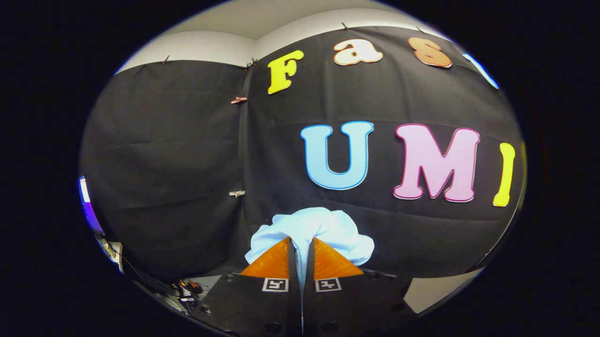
[request] Check whether the distance from the camera to the black fabric wall near (178,154) exceeds 30 cm.
[reply] Yes.
[request] which one closer to camera, the point at (369,176) or the small square black-and-white marker tag near (275,284)?
[reply] The small square black-and-white marker tag near (275,284).
[request] Determine whether the point at (315,176) is located at a distance greater than 100 cm from the camera.
[reply] No.
